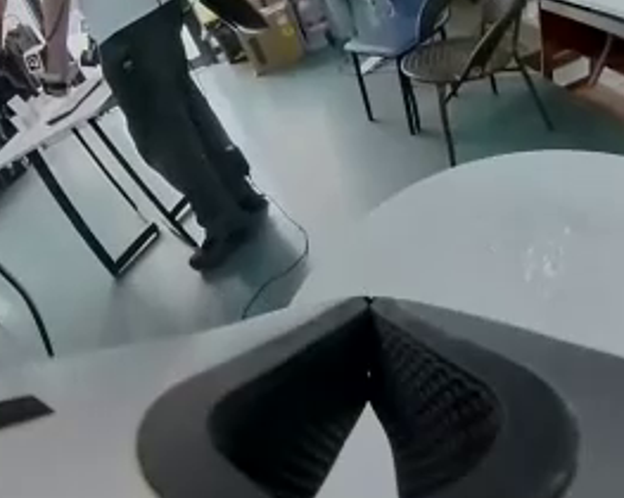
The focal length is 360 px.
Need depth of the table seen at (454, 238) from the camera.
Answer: about 1.2 feet
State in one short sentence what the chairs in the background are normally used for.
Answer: They are normally used for sitting on.
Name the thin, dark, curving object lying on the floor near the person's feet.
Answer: A cable
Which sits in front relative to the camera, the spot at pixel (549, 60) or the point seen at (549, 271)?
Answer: the point seen at (549, 271)
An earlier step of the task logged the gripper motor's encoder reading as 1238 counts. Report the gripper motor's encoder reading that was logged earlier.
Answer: 1238 counts
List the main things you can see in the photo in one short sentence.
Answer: There is a dark gripper, white tables, chairs, a standing person in dark trousers, a cable on the floor and a cardboard box.
